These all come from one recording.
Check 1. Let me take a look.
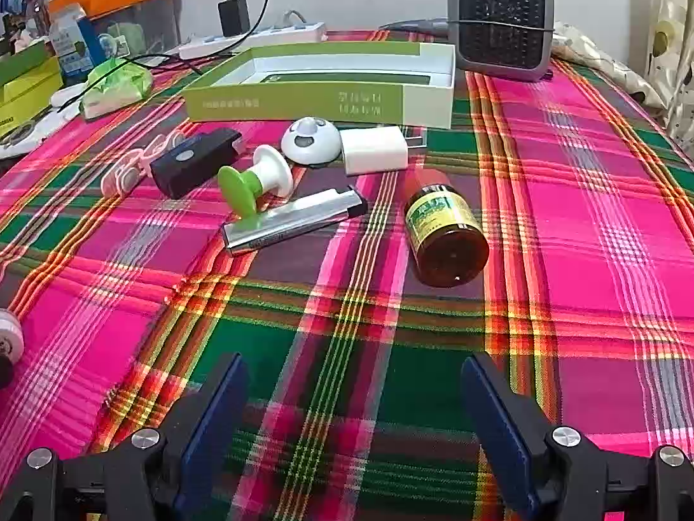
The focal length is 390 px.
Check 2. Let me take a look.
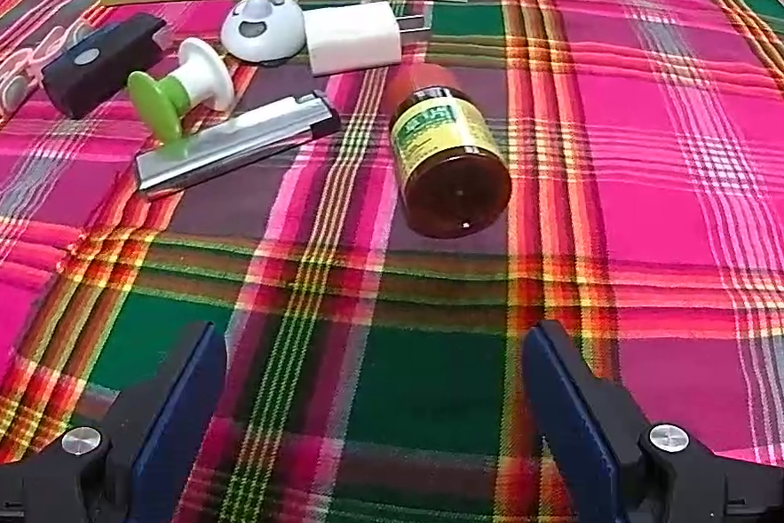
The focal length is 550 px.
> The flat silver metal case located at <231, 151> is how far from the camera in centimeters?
19.0
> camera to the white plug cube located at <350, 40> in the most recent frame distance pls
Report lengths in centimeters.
22.1
